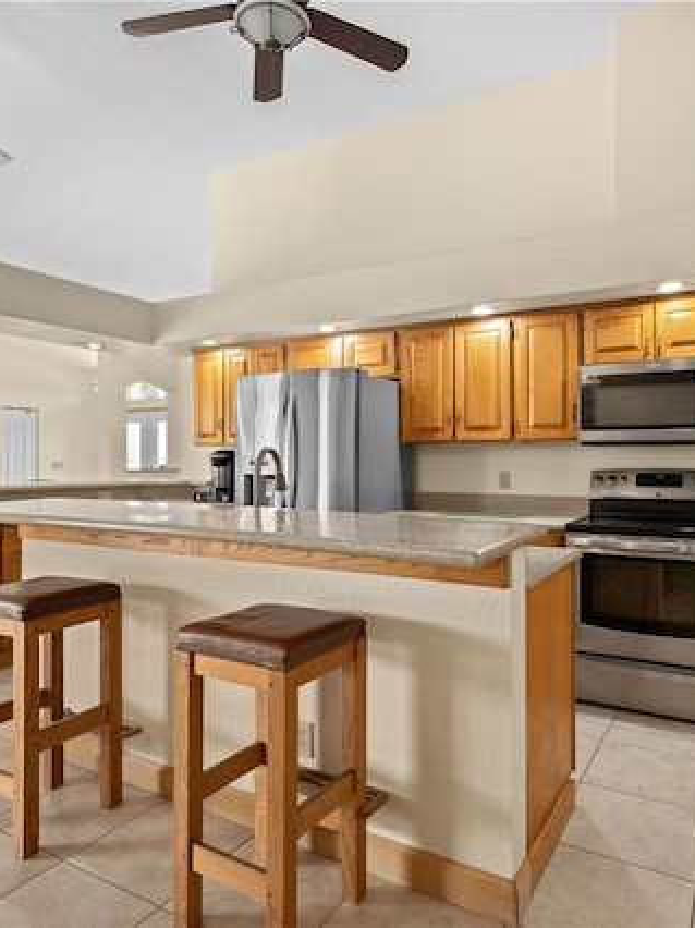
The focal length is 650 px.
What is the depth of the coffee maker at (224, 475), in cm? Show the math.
Edge pixels: (222, 448), (222, 502)
Actual span: about 38.7 cm
Span in pixels = 502 - 448 = 54 px
Depth = focal length * actual span / span in pixels = 650 * 38.7 / 54 = 465.8 cm
